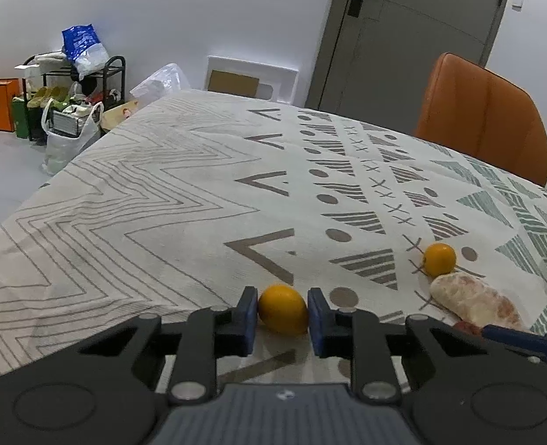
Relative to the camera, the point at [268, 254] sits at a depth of 8 inches.
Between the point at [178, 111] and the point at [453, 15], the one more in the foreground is the point at [178, 111].
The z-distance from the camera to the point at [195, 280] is 7 inches.
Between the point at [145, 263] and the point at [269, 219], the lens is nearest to the point at [145, 263].
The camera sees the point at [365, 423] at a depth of 2 inches.
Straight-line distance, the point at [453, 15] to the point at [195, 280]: 70 inches.
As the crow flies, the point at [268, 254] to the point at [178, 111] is 10 inches.
